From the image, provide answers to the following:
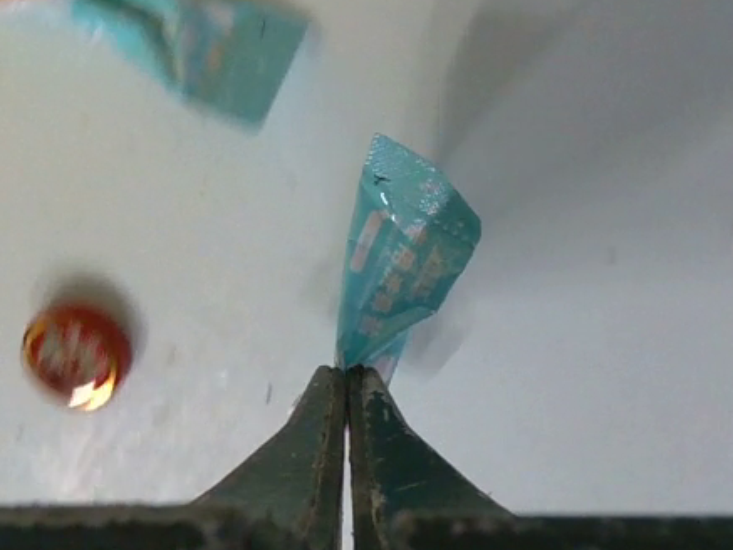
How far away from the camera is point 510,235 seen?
15.4 cm

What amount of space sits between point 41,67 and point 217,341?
0.235 feet

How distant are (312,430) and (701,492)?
0.11m

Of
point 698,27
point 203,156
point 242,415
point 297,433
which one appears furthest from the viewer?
point 242,415

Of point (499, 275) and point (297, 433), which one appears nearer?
point (297, 433)

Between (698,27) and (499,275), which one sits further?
(499,275)

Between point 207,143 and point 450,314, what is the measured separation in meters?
0.07

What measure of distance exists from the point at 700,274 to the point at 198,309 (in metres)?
0.11

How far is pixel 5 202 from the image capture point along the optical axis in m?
0.17

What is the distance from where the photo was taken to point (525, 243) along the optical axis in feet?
0.51

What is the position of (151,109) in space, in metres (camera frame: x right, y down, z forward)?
(-0.046, -0.035, 0.155)

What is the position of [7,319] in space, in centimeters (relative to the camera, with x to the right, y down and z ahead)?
(-9.0, 1.1, 17.7)

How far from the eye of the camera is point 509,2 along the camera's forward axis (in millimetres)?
139

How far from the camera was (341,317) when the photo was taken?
138 millimetres

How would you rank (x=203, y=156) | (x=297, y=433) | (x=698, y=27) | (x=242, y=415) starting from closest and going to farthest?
(x=297, y=433) < (x=698, y=27) < (x=203, y=156) < (x=242, y=415)

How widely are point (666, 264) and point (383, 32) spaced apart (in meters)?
0.07

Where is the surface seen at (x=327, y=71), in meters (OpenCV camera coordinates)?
(-0.008, -0.041, 0.147)

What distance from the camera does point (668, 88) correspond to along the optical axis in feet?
0.46

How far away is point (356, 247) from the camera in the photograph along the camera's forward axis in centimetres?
13.2

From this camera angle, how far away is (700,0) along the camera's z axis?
5.30 inches

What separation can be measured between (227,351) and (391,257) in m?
0.06

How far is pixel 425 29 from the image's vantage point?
142 mm

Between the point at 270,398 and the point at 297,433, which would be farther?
the point at 270,398
